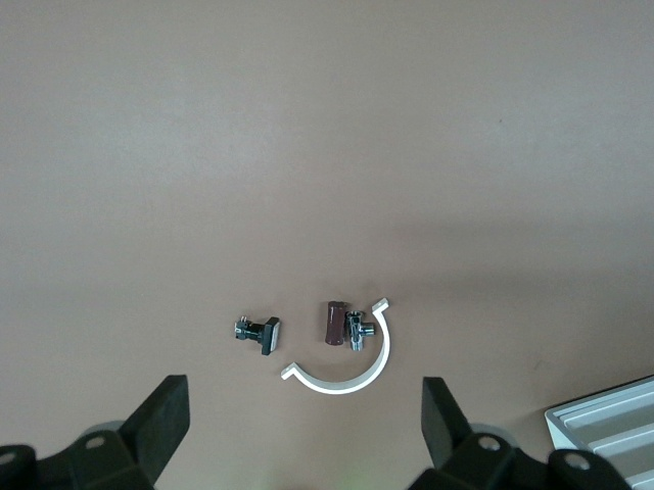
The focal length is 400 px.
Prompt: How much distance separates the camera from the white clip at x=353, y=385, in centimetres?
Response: 61.4 centimetres

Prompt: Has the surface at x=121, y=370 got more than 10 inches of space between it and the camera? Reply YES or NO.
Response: YES

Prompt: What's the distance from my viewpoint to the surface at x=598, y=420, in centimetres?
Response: 61.8 centimetres

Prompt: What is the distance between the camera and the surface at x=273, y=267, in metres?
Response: 0.594 metres

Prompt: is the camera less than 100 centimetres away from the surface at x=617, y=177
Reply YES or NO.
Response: YES

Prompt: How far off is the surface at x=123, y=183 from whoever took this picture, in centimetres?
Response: 57.0 centimetres

